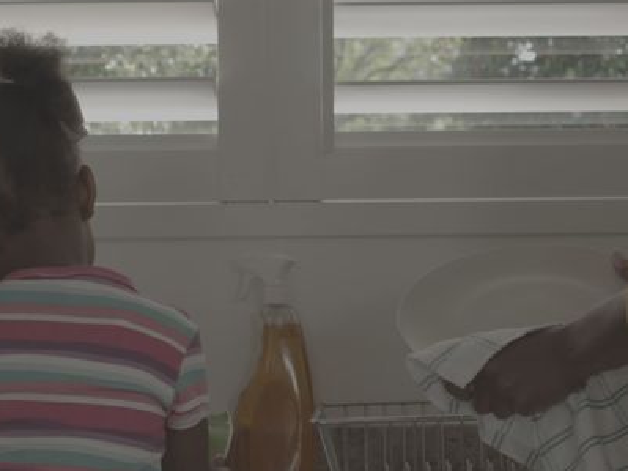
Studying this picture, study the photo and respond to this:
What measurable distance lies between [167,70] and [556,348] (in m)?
0.93

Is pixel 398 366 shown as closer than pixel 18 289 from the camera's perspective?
No

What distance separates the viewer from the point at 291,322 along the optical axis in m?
1.98

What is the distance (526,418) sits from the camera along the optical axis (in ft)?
4.77

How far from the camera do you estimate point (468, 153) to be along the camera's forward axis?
6.88ft

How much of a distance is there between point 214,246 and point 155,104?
7.9 inches

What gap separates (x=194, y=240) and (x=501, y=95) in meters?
0.44

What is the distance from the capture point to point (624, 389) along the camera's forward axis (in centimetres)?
145

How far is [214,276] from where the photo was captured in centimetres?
210

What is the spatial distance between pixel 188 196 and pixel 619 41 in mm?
603

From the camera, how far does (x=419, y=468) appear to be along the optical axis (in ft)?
6.36

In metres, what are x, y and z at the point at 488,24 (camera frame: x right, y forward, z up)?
(0.23, 2.12, 0.28)

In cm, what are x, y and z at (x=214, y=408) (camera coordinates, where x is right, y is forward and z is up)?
(-13, 211, -22)

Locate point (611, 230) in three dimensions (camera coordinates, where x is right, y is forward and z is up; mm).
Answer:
(379, 2064, 6)

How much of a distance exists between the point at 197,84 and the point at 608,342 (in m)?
0.97

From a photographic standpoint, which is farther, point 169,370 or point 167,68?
point 167,68

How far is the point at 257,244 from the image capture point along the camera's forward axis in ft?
6.89

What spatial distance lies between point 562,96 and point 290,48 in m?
0.36

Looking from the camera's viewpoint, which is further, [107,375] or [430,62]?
[430,62]

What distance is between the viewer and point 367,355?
2.09 metres

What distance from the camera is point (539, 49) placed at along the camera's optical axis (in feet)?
7.00
